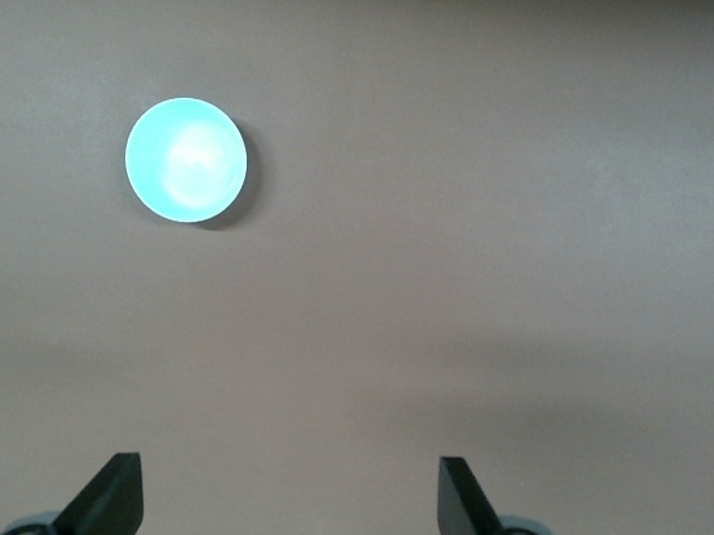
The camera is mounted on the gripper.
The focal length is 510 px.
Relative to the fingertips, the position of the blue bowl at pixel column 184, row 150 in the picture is higher.
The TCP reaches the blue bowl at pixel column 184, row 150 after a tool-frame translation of 136 mm left, 156 mm up and 387 mm forward.
